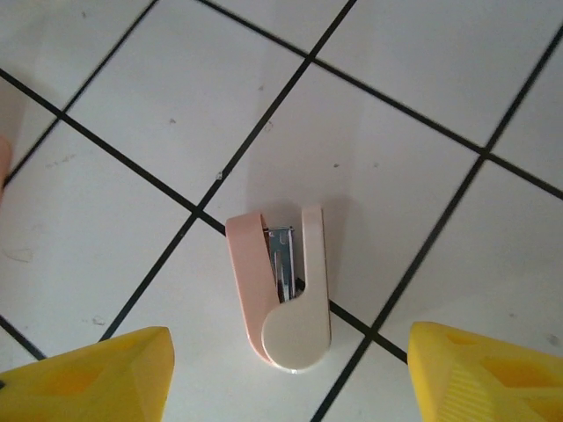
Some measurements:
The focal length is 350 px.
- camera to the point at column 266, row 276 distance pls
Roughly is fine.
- about 14 cm
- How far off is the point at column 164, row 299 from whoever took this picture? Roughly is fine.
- about 17 cm
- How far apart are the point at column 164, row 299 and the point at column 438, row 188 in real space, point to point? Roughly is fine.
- about 14 cm
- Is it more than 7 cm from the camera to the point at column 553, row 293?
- yes
